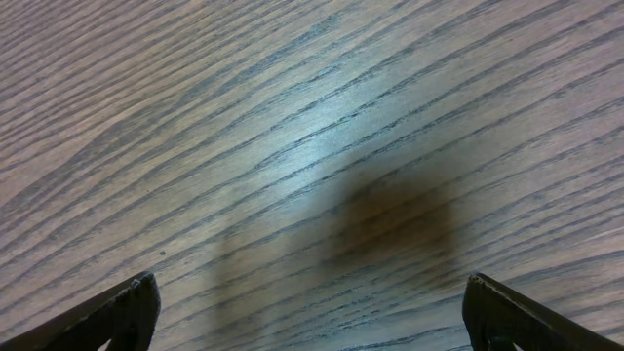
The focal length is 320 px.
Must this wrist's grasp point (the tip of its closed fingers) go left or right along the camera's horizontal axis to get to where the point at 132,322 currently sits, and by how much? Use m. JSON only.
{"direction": "left", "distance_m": 0.046}

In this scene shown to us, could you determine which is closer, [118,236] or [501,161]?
[501,161]

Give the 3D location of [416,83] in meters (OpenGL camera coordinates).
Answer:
(0.042, 0.035, -0.123)

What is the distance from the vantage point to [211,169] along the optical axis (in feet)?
0.445

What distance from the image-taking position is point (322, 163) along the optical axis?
0.421ft

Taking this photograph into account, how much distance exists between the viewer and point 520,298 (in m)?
0.074

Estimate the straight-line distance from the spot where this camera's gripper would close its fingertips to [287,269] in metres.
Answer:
0.038

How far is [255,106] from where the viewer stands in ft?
0.434

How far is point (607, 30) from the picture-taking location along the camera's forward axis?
113mm

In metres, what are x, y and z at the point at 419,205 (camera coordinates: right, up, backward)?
(0.043, -0.012, -0.123)

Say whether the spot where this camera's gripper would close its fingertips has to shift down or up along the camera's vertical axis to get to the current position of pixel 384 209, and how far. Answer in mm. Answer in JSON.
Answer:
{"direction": "up", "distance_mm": 21}

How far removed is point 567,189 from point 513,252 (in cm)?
3.0

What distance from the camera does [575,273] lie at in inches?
4.52

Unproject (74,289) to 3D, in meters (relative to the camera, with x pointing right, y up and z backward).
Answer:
(-0.109, -0.054, -0.146)

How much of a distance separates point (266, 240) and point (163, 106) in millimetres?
74

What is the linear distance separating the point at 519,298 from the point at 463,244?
1.87 inches

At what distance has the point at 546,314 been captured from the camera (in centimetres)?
6.7

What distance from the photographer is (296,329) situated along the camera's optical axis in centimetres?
13.1

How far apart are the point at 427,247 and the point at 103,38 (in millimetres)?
167

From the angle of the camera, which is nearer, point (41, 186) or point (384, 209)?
point (384, 209)

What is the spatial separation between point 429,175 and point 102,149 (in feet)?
0.468

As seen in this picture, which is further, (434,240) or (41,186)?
(41,186)

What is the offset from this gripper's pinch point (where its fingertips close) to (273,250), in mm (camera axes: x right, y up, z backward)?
(-15, 3, -37)

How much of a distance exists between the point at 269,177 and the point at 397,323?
77mm

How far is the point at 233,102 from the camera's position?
13.4 centimetres
